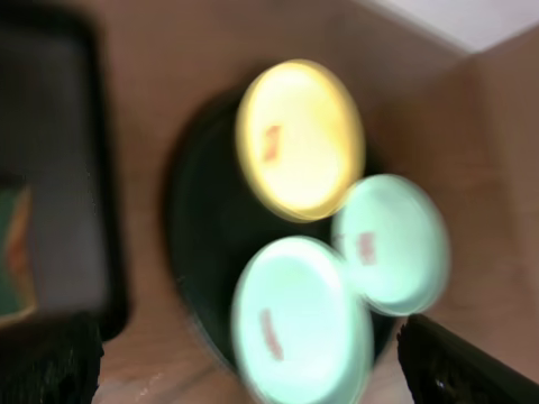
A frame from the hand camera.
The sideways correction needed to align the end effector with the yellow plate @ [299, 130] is 5.8 cm to the right.
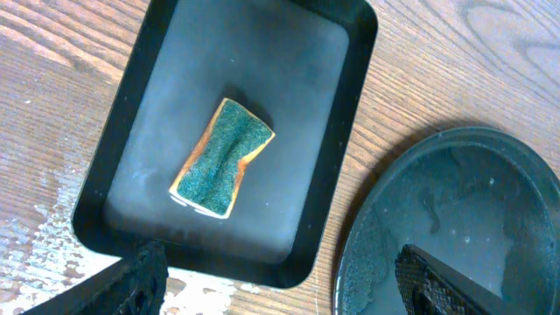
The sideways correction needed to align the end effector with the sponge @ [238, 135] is 3.7 cm to the left.
